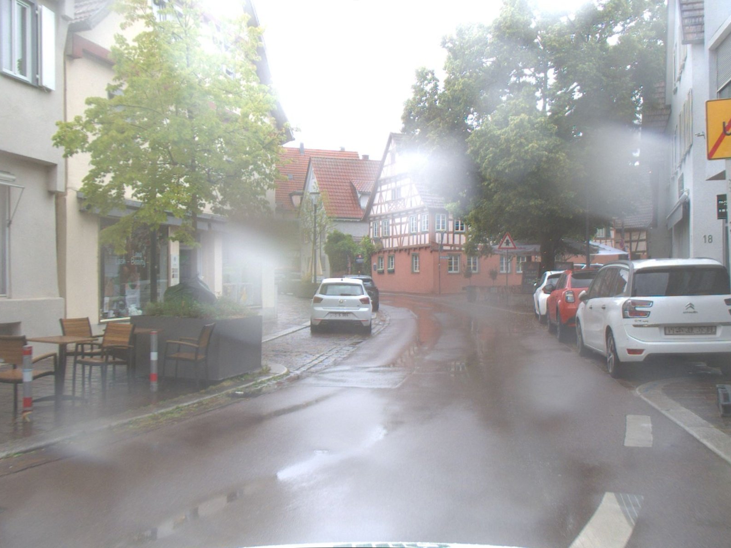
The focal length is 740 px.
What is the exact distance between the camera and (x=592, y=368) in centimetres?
1161

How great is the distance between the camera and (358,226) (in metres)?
64.8

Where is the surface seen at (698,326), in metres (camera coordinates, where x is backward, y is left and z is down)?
(-9.88, -4.43, 0.66)

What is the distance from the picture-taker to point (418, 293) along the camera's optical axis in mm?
46522

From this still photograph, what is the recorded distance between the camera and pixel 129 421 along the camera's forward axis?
26.3 ft

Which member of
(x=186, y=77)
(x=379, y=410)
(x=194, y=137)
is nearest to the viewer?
(x=379, y=410)

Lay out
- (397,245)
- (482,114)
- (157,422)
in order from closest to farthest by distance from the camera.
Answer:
(157,422) → (482,114) → (397,245)

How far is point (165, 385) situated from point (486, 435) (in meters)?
4.86

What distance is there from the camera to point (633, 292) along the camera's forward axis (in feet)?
33.6

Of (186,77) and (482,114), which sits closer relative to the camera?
(186,77)

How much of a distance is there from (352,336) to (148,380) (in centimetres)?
889

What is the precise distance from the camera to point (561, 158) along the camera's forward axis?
2382cm

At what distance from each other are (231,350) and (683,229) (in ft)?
58.2

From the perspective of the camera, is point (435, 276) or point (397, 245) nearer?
point (435, 276)

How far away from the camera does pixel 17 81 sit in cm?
1224

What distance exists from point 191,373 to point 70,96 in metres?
6.86

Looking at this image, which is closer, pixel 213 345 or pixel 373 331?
pixel 213 345

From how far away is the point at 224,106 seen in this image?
1075 centimetres

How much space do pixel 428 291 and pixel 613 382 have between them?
39.3m

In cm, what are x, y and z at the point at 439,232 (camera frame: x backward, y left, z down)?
(-4904, -494, -260)

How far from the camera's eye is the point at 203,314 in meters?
10.2

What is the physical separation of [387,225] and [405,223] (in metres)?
2.87

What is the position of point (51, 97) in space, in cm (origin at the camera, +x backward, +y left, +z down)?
(-1313, 563, -303)
